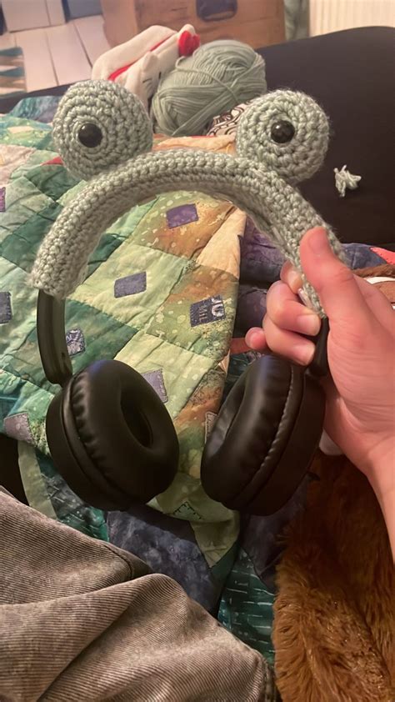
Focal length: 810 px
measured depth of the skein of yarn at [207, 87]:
83.7 cm
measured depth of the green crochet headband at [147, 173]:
42.4 cm
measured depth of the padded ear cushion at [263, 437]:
43.0 cm
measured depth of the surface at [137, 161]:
42.6 cm
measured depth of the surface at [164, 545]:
52.9 cm
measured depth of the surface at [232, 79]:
84.1 cm
